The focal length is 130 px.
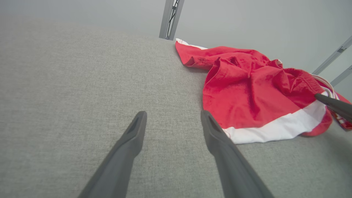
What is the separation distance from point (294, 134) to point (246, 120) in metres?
0.090

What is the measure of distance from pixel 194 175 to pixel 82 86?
155mm

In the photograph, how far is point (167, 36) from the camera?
0.612 metres

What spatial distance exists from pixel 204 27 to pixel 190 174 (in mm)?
640

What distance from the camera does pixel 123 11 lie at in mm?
508

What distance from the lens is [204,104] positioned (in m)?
0.179

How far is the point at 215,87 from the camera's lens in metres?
0.199

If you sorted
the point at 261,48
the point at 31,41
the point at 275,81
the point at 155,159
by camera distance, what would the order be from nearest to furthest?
the point at 155,159 < the point at 31,41 < the point at 275,81 < the point at 261,48

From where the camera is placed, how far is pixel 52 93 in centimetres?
13.8

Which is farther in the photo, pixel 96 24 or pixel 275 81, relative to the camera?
pixel 96 24

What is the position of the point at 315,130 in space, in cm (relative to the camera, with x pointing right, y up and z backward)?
(23.0, -4.2, -21.2)

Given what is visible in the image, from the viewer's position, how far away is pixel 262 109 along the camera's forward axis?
193 millimetres

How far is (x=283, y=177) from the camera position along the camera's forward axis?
0.153 meters

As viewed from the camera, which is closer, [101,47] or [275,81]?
[101,47]

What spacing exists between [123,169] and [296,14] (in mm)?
919

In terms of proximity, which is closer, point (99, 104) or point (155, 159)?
point (155, 159)

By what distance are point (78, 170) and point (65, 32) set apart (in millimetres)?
252

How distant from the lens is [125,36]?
0.281m

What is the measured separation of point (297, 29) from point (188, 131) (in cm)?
88.4

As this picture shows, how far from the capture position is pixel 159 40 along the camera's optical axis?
1.055 ft

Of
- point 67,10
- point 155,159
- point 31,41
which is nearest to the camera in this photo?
point 155,159

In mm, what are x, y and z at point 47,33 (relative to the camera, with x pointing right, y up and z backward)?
(-214, 119, -215)

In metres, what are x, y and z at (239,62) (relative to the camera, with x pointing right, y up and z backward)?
(0.114, 0.077, -0.242)
